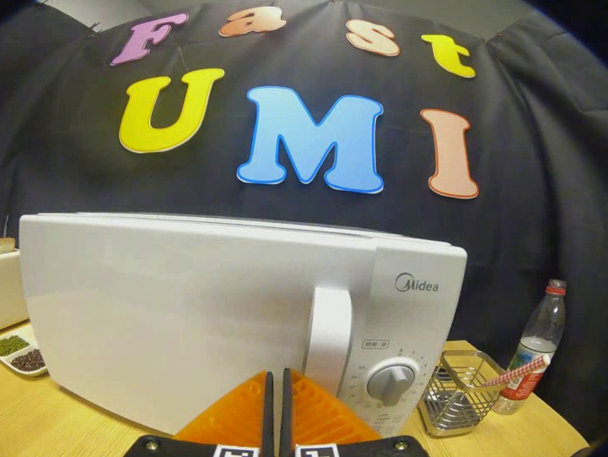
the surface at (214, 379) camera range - 0.147 m
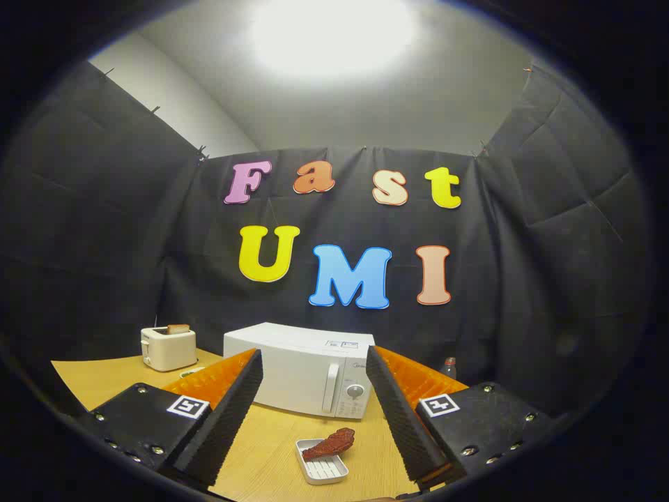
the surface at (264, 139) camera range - 2.398 m
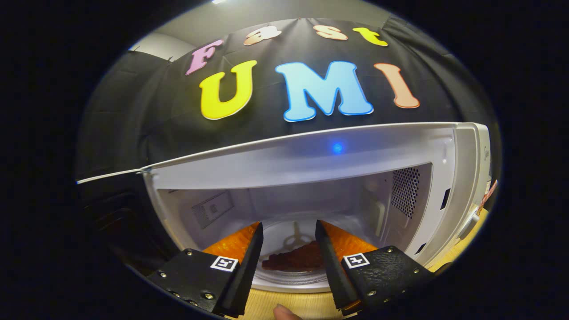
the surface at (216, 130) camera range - 0.503 m
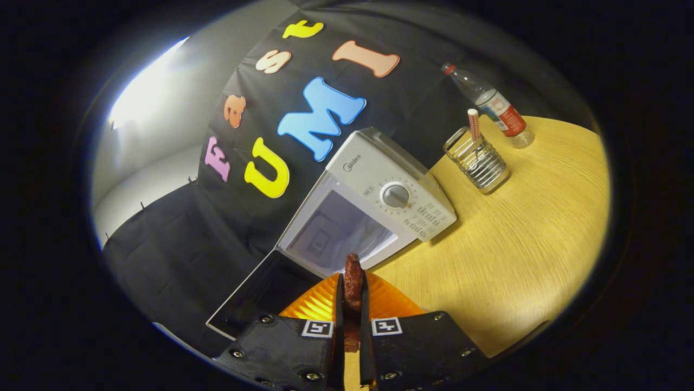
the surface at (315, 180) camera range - 0.776 m
